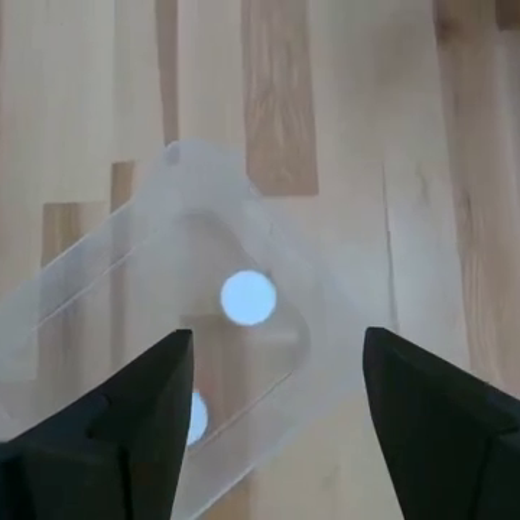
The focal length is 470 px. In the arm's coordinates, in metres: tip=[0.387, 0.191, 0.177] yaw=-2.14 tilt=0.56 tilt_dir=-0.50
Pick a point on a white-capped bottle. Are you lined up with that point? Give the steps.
White-capped bottle: at (249, 298)
Spot straight below the gripper: (261, 353)
Offset right in the image: about -0.006 m
Offset up in the image: about 0.025 m
Image right, in the arm's axes = (cos(yaw), sin(yaw)) = (cos(-2.14), sin(-2.14)) = (-0.539, -0.842)
Image up, in the arm's axes = (-sin(yaw), cos(yaw)) = (0.842, -0.539)
Move = offset right * image right + offset up * image up = -0.006 * (-0.539, -0.842) + 0.025 * (0.842, -0.539) = (0.024, -0.008) m
New position = tip + move = (0.387, 0.191) + (0.024, -0.008) = (0.411, 0.183) m
Length of the move = sqrt(0.024^2 + (-0.008)^2) = 0.025 m
Lined up (within 0.02 m)? 0.025 >= 0.02, so no
